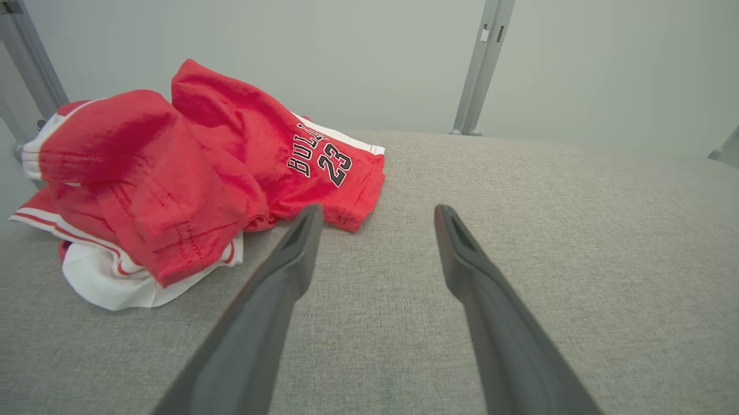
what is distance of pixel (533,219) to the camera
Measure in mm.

I'd say 257 mm.

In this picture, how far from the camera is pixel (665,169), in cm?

Maybe 36.2 cm.

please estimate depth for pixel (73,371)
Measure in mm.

Depth: 140 mm.

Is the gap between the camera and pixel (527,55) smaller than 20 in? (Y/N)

N.

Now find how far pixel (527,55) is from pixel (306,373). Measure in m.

Best guess: 0.762 m.

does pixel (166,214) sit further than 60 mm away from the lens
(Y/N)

Y.

